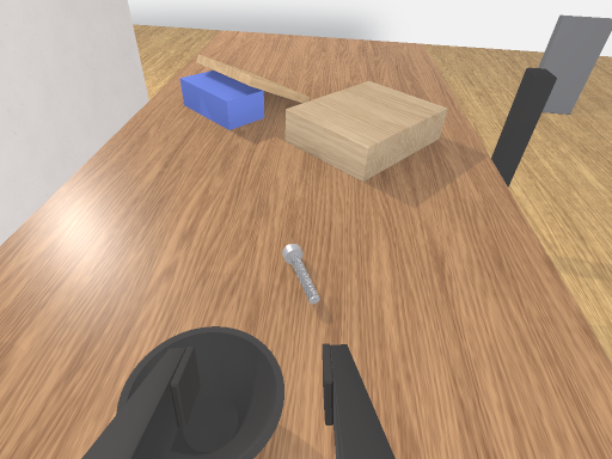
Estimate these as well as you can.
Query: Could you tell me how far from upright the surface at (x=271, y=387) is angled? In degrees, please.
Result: 28
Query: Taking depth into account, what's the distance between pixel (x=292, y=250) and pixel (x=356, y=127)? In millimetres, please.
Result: 227
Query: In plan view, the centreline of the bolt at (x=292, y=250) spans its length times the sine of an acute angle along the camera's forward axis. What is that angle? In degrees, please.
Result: 70
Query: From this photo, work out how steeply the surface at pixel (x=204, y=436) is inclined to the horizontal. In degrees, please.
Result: 0
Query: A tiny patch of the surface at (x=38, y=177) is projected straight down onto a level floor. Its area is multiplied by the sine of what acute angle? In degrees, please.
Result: 0
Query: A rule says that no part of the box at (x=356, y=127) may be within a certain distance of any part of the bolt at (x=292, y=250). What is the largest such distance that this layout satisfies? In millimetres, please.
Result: 164
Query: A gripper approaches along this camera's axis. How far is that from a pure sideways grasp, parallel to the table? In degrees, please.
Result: 40
